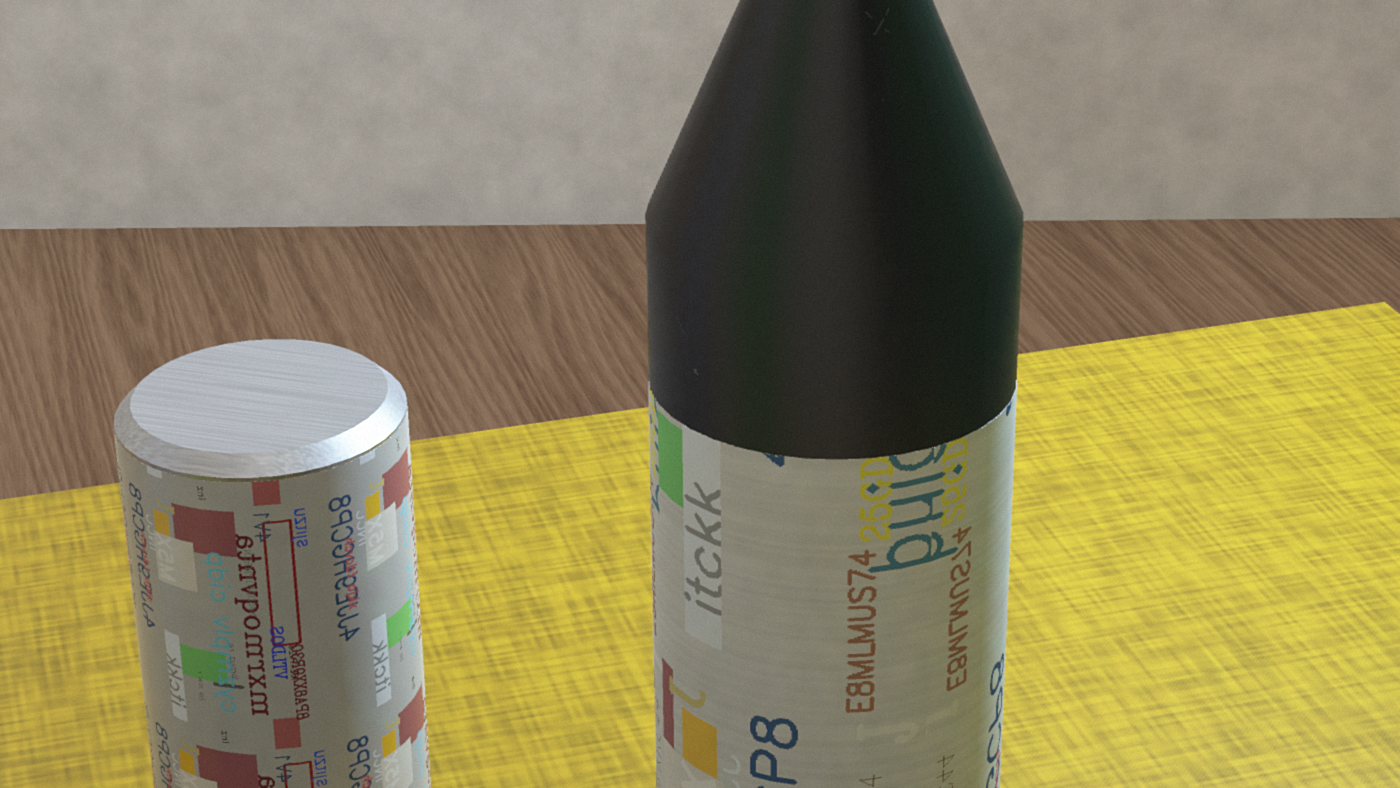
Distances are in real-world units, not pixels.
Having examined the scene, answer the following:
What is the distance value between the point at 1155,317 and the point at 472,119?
28.74 inches

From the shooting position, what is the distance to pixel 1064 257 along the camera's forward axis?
295.7cm

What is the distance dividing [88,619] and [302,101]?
2223 mm

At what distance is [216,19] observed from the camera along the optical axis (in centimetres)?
294.8

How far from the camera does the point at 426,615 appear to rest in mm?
807

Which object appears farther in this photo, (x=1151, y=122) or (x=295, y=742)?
(x=1151, y=122)

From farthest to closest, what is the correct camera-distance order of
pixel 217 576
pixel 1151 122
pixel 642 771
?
pixel 1151 122 > pixel 642 771 > pixel 217 576

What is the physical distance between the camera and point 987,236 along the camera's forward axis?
0.56 metres

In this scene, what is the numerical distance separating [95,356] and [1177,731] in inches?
84.36

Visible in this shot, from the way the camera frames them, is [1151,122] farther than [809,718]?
Yes

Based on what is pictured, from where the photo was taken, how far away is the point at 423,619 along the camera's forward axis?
80.5 centimetres

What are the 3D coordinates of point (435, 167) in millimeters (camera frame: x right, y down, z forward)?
(-275, -236, 3019)

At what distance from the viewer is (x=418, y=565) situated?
0.83m

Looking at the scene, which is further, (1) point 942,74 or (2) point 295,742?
(2) point 295,742

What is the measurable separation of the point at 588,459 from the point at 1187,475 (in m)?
0.18

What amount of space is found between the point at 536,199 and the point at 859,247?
2.50 metres

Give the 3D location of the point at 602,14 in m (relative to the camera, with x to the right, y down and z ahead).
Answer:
(-0.099, -0.385, 2.944)

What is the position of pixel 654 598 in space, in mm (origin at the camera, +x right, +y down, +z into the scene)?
(-10, 43, 616)

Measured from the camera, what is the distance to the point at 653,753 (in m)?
0.74

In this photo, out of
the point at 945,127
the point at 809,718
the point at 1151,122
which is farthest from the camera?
the point at 1151,122

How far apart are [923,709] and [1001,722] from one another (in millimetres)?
37

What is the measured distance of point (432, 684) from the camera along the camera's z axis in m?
0.77

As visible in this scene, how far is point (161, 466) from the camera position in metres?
0.63
